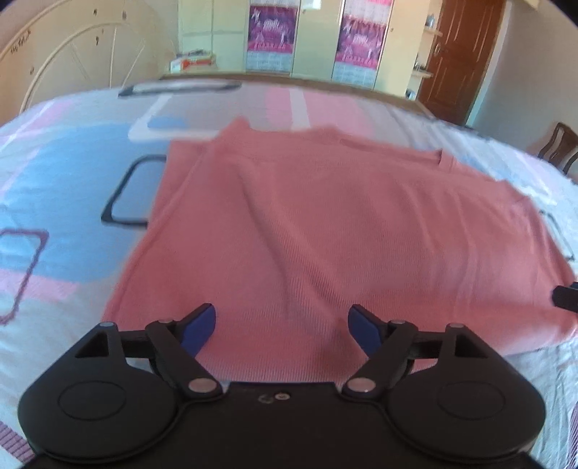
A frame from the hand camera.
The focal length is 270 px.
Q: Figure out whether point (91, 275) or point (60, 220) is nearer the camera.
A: Point (91, 275).
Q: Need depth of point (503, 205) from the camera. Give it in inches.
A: 10.7 inches.
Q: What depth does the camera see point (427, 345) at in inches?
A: 3.4 inches.
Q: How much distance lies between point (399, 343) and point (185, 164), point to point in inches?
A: 9.6 inches.
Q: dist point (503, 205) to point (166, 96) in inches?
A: 21.7 inches.
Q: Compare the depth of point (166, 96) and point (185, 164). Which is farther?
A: Point (166, 96).
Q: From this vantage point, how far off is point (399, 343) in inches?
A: 3.2 inches.
